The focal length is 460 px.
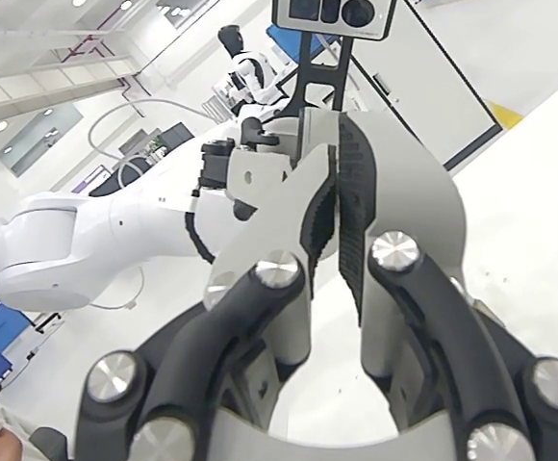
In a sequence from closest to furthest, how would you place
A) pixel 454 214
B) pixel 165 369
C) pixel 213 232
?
1. pixel 165 369
2. pixel 454 214
3. pixel 213 232

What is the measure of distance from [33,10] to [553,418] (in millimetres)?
7007

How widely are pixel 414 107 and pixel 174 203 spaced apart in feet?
6.173

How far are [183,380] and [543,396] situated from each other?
2.42 inches

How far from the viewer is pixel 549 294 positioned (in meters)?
0.342

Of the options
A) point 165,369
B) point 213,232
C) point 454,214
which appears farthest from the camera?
point 213,232

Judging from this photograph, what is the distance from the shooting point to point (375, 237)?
10.5cm

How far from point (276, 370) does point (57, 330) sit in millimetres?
6425

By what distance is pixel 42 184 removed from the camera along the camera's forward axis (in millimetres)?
6556

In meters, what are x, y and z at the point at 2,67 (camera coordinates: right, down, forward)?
(-3.675, -2.147, 5.981)

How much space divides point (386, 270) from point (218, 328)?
3.5 centimetres

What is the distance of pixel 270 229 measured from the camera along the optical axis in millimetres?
112

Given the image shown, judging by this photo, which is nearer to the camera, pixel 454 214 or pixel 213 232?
pixel 454 214

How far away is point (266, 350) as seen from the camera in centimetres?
9.8

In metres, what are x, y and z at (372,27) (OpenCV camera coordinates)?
(0.054, -0.115, 0.243)

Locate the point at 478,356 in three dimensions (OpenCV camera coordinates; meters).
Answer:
(0.035, 0.021, 0.082)

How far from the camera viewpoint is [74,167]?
6527 millimetres

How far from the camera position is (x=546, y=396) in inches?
3.17

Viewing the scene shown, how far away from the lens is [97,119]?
652.8 centimetres

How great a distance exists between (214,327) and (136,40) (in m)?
7.468

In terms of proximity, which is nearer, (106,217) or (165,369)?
(165,369)

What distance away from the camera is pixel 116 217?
0.510 m

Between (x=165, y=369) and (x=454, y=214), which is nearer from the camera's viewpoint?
(x=165, y=369)
